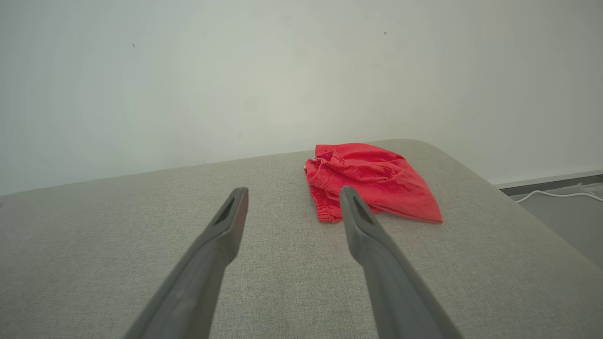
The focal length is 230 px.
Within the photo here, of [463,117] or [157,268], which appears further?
[463,117]

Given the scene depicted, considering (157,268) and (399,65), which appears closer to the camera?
(157,268)

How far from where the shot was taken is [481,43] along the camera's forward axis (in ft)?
1.774

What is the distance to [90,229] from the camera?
1.002 ft

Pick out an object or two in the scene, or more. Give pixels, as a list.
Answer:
- thin white cable (560,196)
- floor (574,216)

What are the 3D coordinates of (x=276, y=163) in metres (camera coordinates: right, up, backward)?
(-0.044, 0.010, -0.432)

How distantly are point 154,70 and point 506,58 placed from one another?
854mm

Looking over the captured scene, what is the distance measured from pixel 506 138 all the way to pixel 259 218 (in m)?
0.782

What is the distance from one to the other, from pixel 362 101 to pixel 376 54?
11.1cm

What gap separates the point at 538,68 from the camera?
578mm

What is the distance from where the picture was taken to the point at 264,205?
0.315 metres

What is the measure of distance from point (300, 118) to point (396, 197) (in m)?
0.377

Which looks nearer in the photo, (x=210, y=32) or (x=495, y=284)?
(x=495, y=284)

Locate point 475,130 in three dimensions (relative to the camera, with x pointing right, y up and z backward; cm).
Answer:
(50.1, 10.9, -64.9)

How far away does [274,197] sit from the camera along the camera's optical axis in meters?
0.328

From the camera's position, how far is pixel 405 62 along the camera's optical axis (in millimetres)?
549

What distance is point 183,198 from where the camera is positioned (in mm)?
345

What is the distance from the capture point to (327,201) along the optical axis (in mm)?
276
